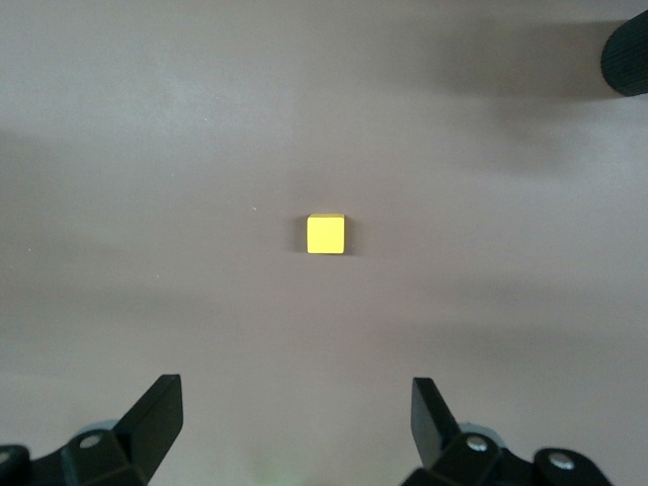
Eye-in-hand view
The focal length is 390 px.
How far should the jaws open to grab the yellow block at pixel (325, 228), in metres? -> 0.049 metres.
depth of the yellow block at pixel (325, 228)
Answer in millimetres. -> 530 millimetres.
